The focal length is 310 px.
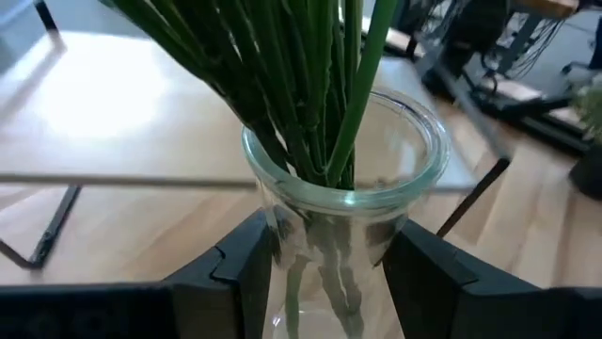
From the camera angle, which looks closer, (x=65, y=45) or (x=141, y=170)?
(x=141, y=170)

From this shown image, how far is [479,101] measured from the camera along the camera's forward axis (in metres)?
0.581

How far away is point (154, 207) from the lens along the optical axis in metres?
0.366

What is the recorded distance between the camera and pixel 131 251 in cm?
32.6

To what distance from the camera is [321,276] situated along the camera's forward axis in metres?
0.091

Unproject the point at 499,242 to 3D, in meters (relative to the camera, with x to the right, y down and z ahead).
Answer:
(0.260, 0.093, 0.399)

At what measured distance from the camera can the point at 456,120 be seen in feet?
1.855

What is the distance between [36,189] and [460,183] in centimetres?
46.3

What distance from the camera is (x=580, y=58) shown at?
2674 millimetres

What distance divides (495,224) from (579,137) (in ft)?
1.003

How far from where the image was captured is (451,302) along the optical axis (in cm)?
6.3

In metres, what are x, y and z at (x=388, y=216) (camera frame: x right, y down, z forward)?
(0.020, 0.011, 0.073)

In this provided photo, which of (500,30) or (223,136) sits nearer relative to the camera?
(223,136)

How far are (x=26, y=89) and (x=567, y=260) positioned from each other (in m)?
0.623

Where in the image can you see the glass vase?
(343, 188)

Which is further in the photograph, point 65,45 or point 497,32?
point 497,32

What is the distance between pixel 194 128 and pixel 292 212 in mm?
202

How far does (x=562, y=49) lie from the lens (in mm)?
2777
